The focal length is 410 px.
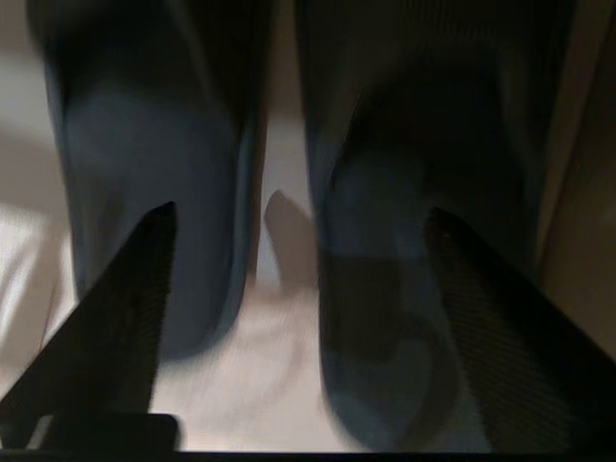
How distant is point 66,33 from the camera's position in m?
0.166

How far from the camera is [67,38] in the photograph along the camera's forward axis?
0.546 ft

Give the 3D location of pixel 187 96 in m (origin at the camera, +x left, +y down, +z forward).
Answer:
(0.053, -0.058, 0.176)

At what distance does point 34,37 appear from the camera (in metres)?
0.167

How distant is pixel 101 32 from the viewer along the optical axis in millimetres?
167

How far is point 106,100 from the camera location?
17.6cm

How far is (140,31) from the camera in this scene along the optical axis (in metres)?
0.168

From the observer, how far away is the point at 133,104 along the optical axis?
0.582 ft

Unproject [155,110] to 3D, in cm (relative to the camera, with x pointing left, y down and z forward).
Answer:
(6.8, -5.4, 17.8)

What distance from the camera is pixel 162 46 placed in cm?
16.9

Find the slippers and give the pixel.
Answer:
[149, 192]
